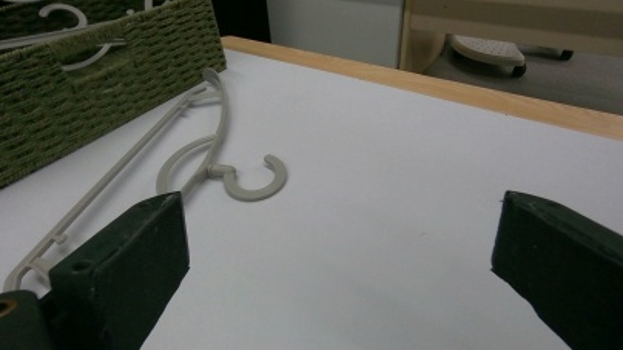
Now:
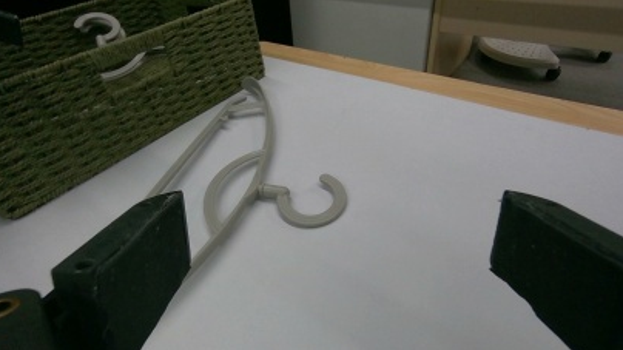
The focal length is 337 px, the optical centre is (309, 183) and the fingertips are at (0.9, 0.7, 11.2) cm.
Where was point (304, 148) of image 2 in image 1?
[255, 133]
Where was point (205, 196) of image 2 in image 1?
[159, 176]
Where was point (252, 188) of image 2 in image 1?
[201, 168]
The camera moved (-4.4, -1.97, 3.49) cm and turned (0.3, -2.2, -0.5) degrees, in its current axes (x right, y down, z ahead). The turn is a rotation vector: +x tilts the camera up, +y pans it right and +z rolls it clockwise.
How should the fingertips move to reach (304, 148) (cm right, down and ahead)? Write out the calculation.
Match in image 1: (255, 133)
Lens distortion: small
Corrected for the turn = (255, 133) rotated by (-0.3, 2.2, 0.5) degrees = (269, 135)
Shift in x = 269 − 304 = -35 px
Pixels from centre = 269 − 309 = -40 px
Depth = (focal length × move right − pixels from centre × move ahead) / shift = (337 × (-4.4) − (-40) × 3.49) / (-35) = (-1482.8 − (-139.6)) / (-35) = -1343.2 / (-35) = 38.4 cm
Right of the camera = (x − centre x) × depth / focal length = (304 − 309) × 38.4 / 337 = -0.6 cm
Down from the camera = (y − centre y) × depth / focal length = (148 − 183) × 38.4 / 337 = -4.0 cm
From the fingertips = (right, down, depth) − fingertips = (-0.6, -4.0, 38.4) − (0.9, 0.7, 11.2) = (-1.5, -4.7, 27.2) cm
If I closed now, would that point be between the fingertips? no
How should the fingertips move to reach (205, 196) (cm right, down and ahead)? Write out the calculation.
Match in image 1: (159, 176)
Lens distortion: small
Corrected for the turn = (159, 176) rotated by (-0.3, 2.2, 0.5) degrees = (174, 177)
Shift in x = 174 − 205 = -31 px
Pixels from centre = 174 − 309 = -135 px
Depth = (focal length × move right − pixels from centre × move ahead) / shift = (337 × (-4.4) − (-135) × 3.49) / (-31) = (-1482.8 − (-471.15)) / (-31) = -1011.65 / (-31) = 32.6 cm
Right of the camera = (x − centre x) × depth / focal length = (205 − 309) × 32.6 / 337 = -10.1 cm
Down from the camera = (y − centre y) × depth / focal length = (196 − 183) × 32.6 / 337 = 1.3 cm
From the fingertips = (right, down, depth) − fingertips = (-10.1, 1.3, 32.6) − (0.9, 0.7, 11.2) = (-11.0, 0.6, 21.4) cm
If I closed now, would that point be between the fingertips? no
